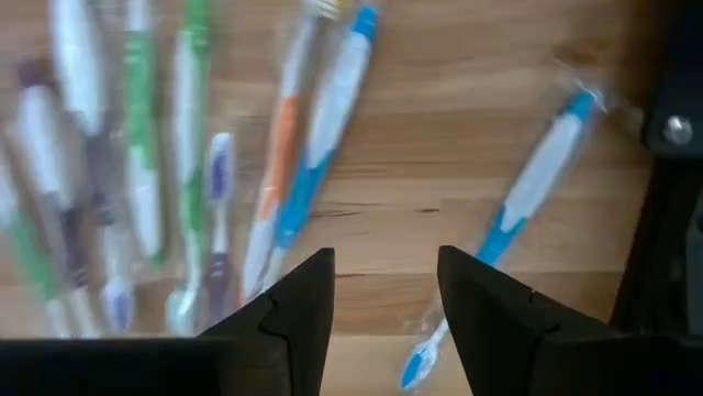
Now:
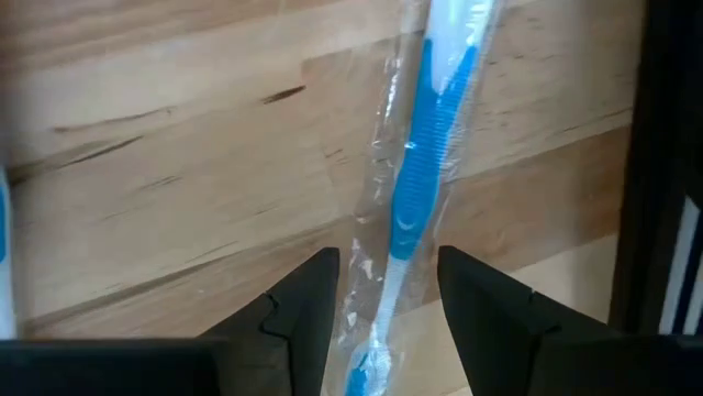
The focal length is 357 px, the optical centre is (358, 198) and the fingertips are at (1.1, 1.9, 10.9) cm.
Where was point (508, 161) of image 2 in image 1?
[536, 270]
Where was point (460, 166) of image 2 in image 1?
[507, 266]
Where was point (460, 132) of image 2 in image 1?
[511, 248]
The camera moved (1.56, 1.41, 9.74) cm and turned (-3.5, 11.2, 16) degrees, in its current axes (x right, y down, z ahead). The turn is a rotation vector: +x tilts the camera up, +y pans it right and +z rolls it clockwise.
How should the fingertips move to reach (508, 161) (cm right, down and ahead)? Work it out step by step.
Same point in image 1: (536, 270)
Lens distortion: small
Without the rotation = (536, 270) rotated by (3.5, -11.2, -16) degrees = (464, 205)
Disparity in x = 464 - 508 = -44 px
Pixels from centre = 464 - 358 = 106 px
Depth = (focal length × move right - pixels from centre × move ahead) / disparity = (357 × 1.56 - 106 × 9.74) / (-44) = (556.92 - 1032.44) / (-44) = -475.52 / (-44) = 10.8 cm
Right of the camera = (x - centre x) × depth / focal length = (508 - 358) × 10.8 / 357 = 4.5 cm
Down from the camera = (y - centre y) × depth / focal length = (161 - 198) × 10.8 / 357 = -1.1 cm
From the fingertips = (right, down, depth) - fingertips = (4.5, -1.1, 10.8) - (1.1, 1.9, 10.9) = (3.4, -3.0, -0.1) cm
Would closing now pinch that exact spot? no
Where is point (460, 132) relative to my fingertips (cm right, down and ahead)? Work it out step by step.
Same point in image 1: (511, 248)
Lens distortion: small
Without the rotation = (511, 248) rotated by (3.5, -11.2, -16) degrees = (439, 192)
Disparity in y = 192 - 132 = 60 px
Pixels from centre = 192 - 198 = -6 px
Depth = (focal length × move down - pixels from centre × move ahead) / disparity = (357 × 1.41 - (-6) × 9.74) / 60 = (503.37 - (-58.44)) / 60 = 561.81 / 60 = 9.4 cm
Right of the camera = (x - centre x) × depth / focal length = (460 - 358) × 9.4 / 357 = 2.7 cm
Down from the camera = (y - centre y) × depth / focal length = (132 - 198) × 9.4 / 357 = -1.7 cm
From the fingertips = (right, down, depth) - fingertips = (2.7, -1.7, 9.4) - (1.1, 1.9, 10.9) = (1.6, -3.6, -1.5) cm
Would closing now pinch that exact spot? no
